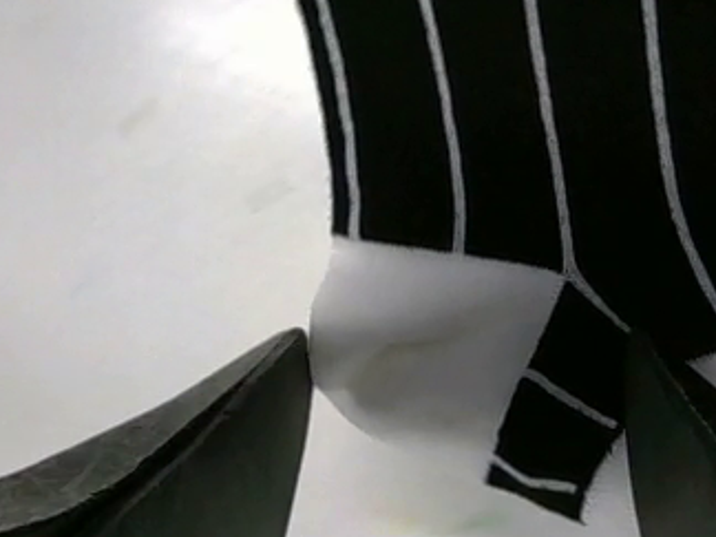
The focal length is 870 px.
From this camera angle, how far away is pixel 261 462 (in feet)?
0.400

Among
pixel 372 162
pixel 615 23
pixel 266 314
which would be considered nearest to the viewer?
pixel 615 23

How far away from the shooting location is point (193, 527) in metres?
0.097

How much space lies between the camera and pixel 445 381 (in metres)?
0.163

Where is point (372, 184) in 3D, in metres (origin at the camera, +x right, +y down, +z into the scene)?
(0.003, -0.014, 0.151)

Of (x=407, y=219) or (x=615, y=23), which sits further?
(x=407, y=219)

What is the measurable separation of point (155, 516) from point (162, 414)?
25 millimetres

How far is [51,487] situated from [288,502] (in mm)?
54

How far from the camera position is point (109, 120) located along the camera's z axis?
6.36 inches

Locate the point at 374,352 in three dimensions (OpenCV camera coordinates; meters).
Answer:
(0.004, 0.016, 0.164)

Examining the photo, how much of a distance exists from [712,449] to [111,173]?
11.9 centimetres

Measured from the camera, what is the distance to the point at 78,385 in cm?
19.5

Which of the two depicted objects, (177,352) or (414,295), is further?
(177,352)

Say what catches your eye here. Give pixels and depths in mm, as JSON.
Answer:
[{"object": "socks", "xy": [588, 54], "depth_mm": 130}]

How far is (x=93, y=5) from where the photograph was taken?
152mm

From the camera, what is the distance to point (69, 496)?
0.282ft

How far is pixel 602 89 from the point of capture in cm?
13.1

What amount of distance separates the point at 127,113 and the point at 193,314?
40 mm
